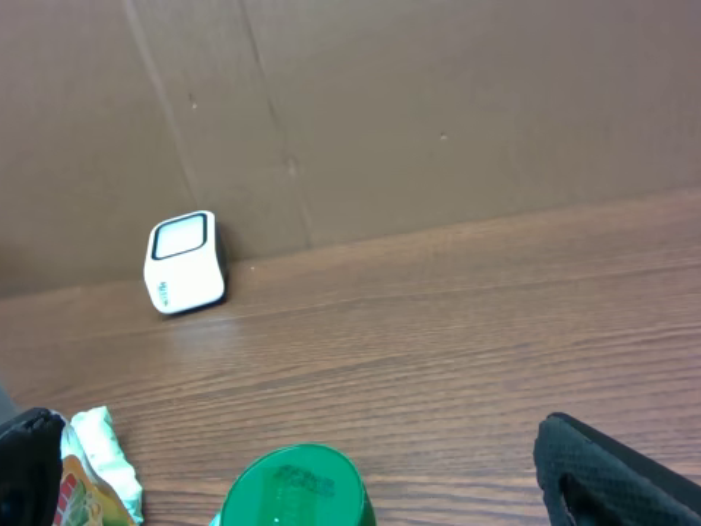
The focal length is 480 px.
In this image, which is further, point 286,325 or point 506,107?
point 506,107

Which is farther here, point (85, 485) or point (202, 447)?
point (202, 447)

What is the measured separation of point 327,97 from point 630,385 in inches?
16.67

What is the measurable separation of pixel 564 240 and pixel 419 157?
0.189 m

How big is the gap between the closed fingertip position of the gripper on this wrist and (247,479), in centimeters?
14.6

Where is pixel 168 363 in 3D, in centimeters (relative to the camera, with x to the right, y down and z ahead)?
(-18.8, 10.3, 47.5)

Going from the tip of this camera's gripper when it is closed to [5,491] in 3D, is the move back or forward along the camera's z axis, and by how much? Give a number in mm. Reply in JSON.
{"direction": "back", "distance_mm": 25}

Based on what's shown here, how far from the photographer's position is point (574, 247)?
50.5cm

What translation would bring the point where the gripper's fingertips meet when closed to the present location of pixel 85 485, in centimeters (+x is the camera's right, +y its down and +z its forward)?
(-12.6, 7.9, 13.4)

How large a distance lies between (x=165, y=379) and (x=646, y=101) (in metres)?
0.582

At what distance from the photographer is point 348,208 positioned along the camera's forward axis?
0.629 meters

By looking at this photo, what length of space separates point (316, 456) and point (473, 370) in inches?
7.40

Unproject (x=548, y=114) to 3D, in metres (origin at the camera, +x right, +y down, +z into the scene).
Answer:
(0.222, -0.167, 0.551)

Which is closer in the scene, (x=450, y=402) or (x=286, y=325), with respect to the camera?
(x=450, y=402)

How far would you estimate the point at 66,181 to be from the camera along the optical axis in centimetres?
66.5

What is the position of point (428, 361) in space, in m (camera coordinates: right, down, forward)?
(0.063, 0.080, 0.394)

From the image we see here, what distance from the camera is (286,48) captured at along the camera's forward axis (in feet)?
1.788

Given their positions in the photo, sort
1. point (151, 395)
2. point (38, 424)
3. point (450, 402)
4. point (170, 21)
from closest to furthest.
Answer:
point (38, 424)
point (450, 402)
point (151, 395)
point (170, 21)

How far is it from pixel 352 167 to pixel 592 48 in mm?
285

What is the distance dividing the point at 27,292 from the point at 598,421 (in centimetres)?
85.5

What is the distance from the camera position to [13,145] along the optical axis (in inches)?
25.50

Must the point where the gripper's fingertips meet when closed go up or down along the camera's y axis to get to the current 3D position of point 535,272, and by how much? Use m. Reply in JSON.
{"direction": "up", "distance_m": 0.025}

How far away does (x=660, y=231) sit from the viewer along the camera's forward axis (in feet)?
1.631

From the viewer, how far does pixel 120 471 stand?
1.050ft

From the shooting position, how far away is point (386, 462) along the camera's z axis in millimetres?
313

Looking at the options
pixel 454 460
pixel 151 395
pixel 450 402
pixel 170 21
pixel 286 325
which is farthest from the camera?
pixel 170 21

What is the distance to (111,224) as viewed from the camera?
689 mm
